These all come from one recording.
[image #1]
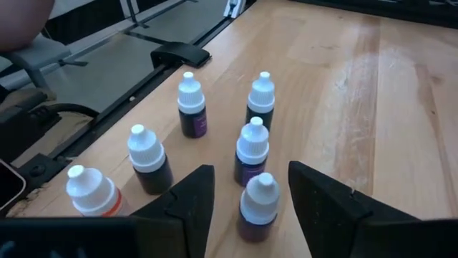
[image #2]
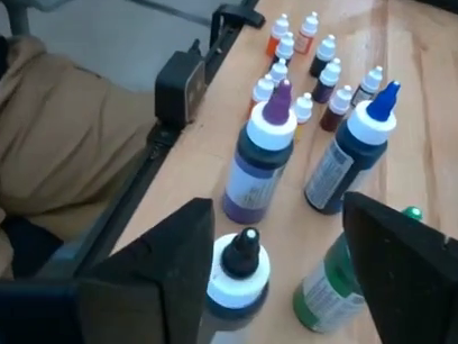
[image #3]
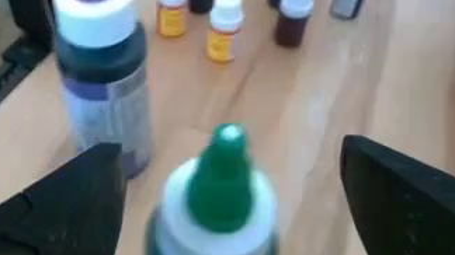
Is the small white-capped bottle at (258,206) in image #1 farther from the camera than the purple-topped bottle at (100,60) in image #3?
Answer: No
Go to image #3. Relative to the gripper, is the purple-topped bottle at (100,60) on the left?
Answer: Yes
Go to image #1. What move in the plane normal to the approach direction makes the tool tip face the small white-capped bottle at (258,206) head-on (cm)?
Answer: Right by 0.1 centimetres, then down by 0.7 centimetres
